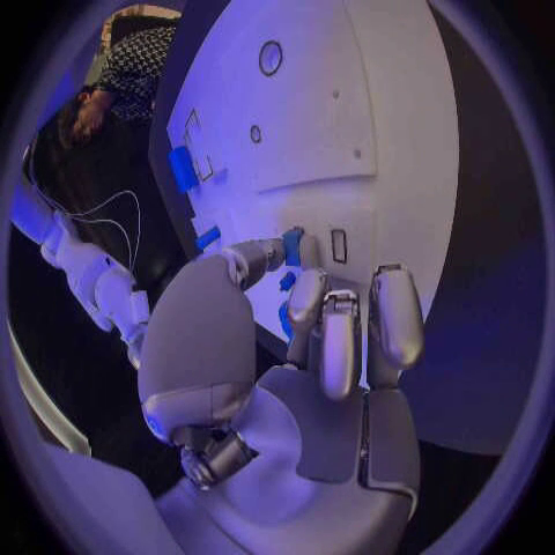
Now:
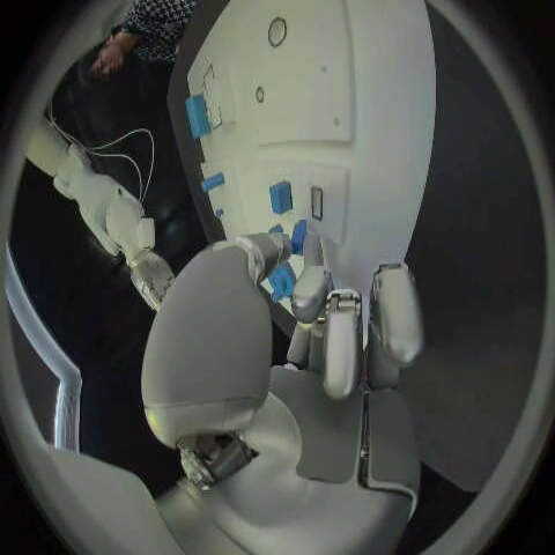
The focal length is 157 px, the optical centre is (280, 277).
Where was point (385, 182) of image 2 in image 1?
[414, 211]
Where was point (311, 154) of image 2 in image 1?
[327, 193]
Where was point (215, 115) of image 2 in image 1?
[204, 165]
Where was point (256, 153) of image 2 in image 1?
[256, 200]
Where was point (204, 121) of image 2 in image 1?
[190, 174]
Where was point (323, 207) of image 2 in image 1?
[347, 249]
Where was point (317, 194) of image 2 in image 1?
[339, 237]
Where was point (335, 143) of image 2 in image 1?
[356, 178]
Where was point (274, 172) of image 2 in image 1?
[282, 219]
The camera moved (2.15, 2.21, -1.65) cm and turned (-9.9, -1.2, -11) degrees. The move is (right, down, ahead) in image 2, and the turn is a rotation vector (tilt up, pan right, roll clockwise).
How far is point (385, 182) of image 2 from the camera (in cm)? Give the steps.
In image 1: (414, 211)
Lens distortion: too large to triangulate
Estimated depth ≈ 8.2 cm
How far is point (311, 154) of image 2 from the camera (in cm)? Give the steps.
In image 1: (327, 193)
Lens distortion: too large to triangulate
Estimated depth ≈ 11.2 cm
